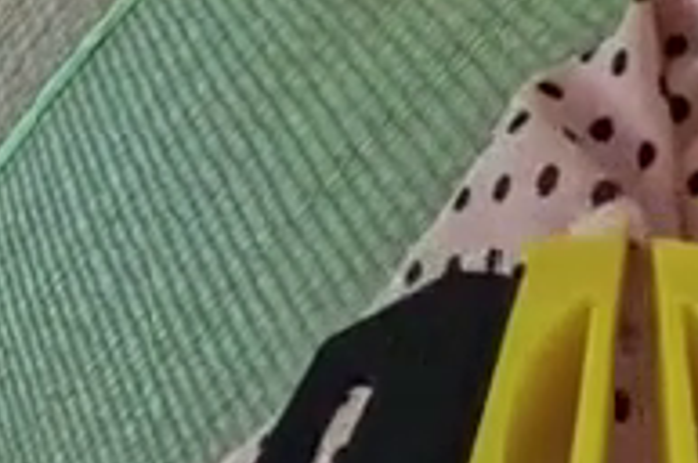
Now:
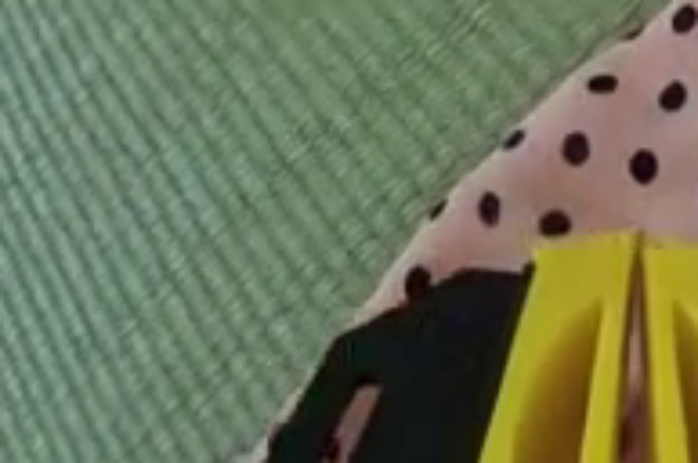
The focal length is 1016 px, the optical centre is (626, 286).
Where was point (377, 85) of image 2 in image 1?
[395, 114]
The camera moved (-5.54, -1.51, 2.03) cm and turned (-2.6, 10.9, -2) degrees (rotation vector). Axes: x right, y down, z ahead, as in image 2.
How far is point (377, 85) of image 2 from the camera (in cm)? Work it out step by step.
In image 1: (395, 114)
Lens distortion: small
With the camera's turn undone = (395, 114) rotated by (2.6, -10.9, 2) degrees = (184, 41)
Disparity in x = 184 - 377 = -193 px
Pixels from centre = 184 - 626 = -442 px
Depth = (focal length × move right - pixels from centre × move ahead) / disparity = (1016 × (-5.54) - (-442) × 2.03) / (-193) = (-5628.64 - (-897.26)) / (-193) = -4731.38 / (-193) = 24.5 cm
